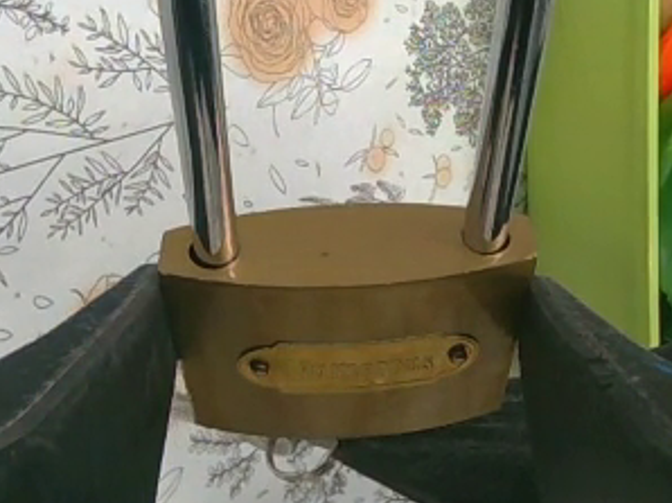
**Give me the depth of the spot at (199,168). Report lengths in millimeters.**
118 millimeters

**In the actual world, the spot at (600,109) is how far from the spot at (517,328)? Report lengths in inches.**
10.8 inches

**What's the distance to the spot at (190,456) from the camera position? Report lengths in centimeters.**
31.3 centimeters

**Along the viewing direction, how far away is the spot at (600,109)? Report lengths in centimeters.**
39.1 centimeters

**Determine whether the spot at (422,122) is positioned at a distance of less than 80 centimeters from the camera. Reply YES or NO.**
YES

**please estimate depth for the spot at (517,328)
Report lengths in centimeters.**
14.3 centimeters

